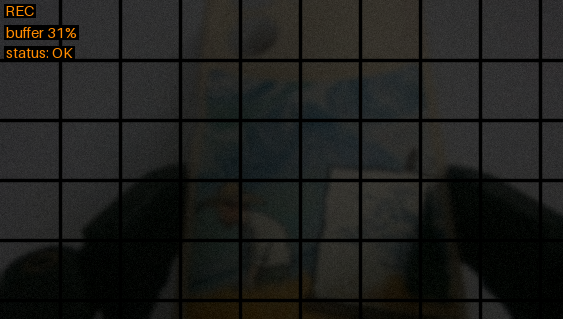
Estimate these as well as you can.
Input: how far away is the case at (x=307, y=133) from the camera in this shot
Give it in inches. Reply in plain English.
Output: 3.5 in from the camera.
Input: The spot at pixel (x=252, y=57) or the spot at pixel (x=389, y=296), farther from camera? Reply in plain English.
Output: That would be the spot at pixel (x=252, y=57).
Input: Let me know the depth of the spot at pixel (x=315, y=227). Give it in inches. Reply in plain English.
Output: Close to 3.2 in.
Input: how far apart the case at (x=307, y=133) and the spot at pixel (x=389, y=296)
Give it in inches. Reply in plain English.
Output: Estimated: 1.9 in.
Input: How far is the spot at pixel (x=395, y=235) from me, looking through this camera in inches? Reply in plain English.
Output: Its depth is about 3.1 in.
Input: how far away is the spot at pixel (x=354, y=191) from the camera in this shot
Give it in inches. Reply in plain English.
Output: Around 3.3 in.
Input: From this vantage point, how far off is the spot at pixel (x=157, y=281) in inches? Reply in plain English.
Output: It's roughly 3.0 in from the lens.
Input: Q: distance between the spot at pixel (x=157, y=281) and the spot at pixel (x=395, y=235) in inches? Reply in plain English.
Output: That's roughly 2.4 in.
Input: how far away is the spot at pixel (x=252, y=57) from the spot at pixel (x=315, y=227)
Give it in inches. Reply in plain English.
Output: Somewhere around 2.2 in.
